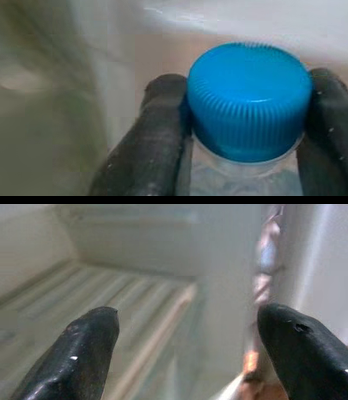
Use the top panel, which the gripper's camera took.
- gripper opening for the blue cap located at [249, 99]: 3 centimeters
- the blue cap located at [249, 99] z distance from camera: 8 centimeters
